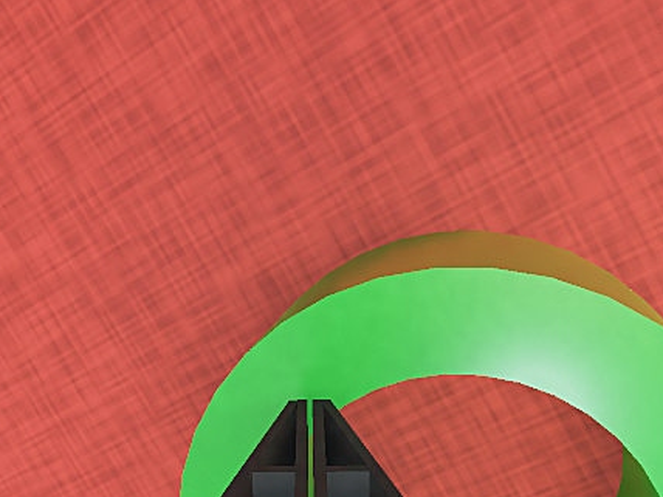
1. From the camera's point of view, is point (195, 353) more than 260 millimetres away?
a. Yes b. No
b
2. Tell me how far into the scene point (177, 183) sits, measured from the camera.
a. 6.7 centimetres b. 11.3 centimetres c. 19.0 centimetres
c
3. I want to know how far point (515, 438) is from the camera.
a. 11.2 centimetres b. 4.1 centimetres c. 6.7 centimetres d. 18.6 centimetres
d
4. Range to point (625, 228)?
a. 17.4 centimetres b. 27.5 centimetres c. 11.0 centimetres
a
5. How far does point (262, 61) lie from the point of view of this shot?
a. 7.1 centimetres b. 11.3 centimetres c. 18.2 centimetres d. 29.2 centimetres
c
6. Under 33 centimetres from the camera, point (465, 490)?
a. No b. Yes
b
